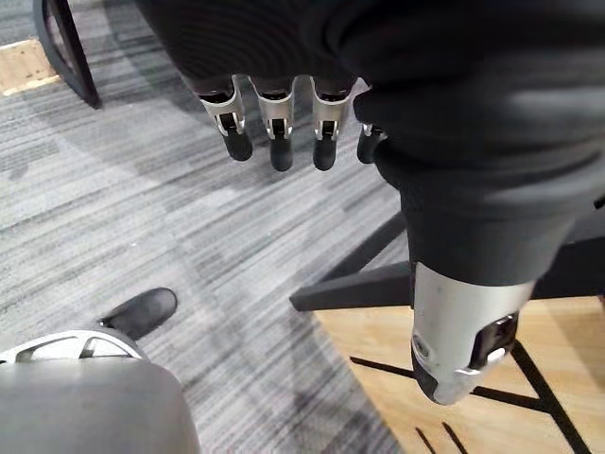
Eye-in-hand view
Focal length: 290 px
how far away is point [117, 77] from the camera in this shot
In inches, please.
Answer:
23.5in
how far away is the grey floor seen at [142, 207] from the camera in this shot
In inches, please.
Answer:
22.2in
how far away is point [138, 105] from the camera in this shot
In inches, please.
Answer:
23.7in
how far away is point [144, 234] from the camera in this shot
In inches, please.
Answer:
21.9in
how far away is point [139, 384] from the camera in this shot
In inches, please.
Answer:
7.0in
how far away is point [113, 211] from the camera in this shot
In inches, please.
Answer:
21.5in
